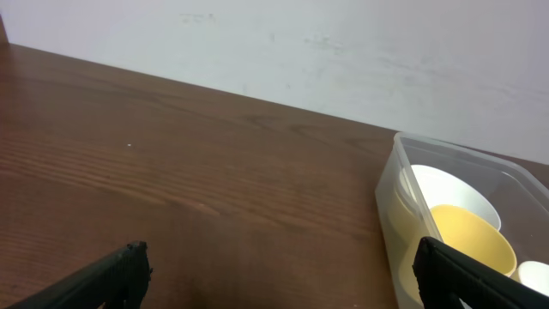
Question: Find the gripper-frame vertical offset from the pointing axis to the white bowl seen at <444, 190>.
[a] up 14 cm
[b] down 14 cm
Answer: [b] down 14 cm

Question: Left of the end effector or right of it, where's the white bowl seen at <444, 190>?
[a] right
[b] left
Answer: [a] right

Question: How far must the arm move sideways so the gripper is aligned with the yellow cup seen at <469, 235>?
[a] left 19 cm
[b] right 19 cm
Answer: [b] right 19 cm

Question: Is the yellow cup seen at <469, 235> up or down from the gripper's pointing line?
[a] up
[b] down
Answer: [b] down

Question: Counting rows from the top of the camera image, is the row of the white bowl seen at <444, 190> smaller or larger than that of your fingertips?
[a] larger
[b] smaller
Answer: [b] smaller

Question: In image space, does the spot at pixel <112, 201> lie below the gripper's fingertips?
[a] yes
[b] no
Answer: [b] no

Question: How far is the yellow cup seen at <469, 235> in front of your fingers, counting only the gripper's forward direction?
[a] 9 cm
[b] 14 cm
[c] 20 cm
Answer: [b] 14 cm

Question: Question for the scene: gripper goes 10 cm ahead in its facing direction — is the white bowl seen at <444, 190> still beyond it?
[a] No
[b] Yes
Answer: [b] Yes

